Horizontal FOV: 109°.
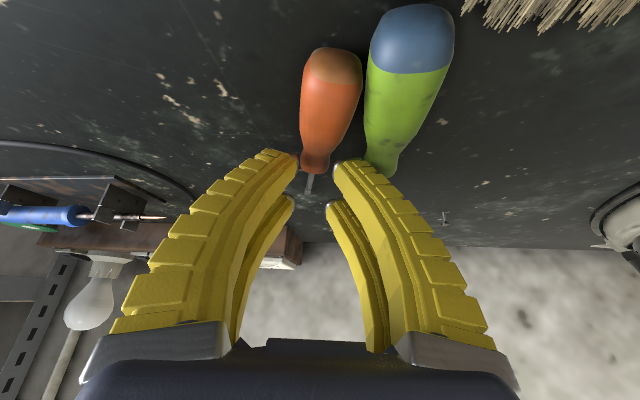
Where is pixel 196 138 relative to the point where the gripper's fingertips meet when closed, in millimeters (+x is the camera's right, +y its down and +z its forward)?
(-78, -34, 7)

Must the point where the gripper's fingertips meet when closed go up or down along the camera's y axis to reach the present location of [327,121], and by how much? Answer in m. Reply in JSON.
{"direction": "up", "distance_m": 0.026}

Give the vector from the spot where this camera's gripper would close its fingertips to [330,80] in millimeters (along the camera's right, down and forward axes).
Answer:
(9, -36, -64)

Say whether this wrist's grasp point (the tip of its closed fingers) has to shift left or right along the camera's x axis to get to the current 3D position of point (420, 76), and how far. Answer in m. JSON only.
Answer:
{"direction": "right", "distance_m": 0.037}

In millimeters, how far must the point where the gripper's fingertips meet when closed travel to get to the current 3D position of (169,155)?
118

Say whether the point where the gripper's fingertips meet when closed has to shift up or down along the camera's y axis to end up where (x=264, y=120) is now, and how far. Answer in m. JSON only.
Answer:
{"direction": "up", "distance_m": 0.039}

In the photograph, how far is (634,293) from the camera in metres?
0.343

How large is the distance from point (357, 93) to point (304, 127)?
0.030 metres

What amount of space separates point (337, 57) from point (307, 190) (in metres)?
0.124

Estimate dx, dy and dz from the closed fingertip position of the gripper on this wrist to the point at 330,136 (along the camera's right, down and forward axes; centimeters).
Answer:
(1.0, -2.3, -3.7)

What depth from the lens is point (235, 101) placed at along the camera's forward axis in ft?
0.398

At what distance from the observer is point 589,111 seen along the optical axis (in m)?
0.113

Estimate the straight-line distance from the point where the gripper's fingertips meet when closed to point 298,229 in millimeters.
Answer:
218

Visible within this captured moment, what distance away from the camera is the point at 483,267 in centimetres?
38.4

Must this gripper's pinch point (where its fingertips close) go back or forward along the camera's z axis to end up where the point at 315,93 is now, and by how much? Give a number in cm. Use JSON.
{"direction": "back", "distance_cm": 6.0}

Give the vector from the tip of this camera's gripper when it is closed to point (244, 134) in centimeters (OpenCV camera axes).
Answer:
(-4.4, -3.4, 0.0)

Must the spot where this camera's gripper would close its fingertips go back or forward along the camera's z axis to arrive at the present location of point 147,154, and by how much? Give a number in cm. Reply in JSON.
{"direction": "forward", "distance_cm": 3.0}

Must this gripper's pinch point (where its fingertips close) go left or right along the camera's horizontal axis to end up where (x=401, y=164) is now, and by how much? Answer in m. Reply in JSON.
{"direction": "right", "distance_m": 0.065}

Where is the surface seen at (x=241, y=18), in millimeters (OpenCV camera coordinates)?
(-29, -67, 84)

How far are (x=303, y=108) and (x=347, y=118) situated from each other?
0.064 ft
